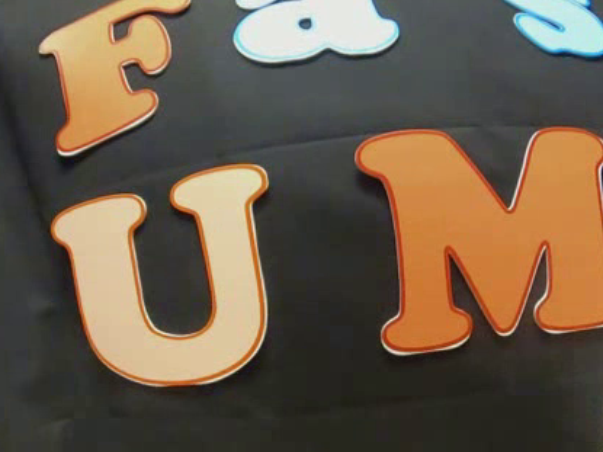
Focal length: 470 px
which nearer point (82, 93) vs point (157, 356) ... point (157, 356)
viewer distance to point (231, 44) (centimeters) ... 64.6
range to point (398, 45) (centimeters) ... 62.3
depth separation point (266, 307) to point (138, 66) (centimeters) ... 10.3
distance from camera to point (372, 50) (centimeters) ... 62.0
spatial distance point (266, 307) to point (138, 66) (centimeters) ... 46.1
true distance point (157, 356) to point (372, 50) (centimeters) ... 56.1
